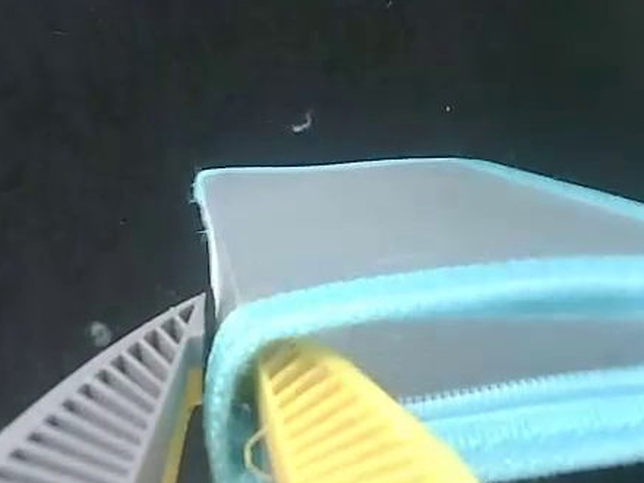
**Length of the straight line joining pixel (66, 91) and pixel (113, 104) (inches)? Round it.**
1 inch.

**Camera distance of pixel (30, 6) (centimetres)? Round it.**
31 centimetres.

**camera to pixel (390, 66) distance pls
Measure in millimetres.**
321 millimetres.

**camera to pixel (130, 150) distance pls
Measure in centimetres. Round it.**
31 centimetres.

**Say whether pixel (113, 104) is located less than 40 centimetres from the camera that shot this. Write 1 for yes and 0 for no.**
1

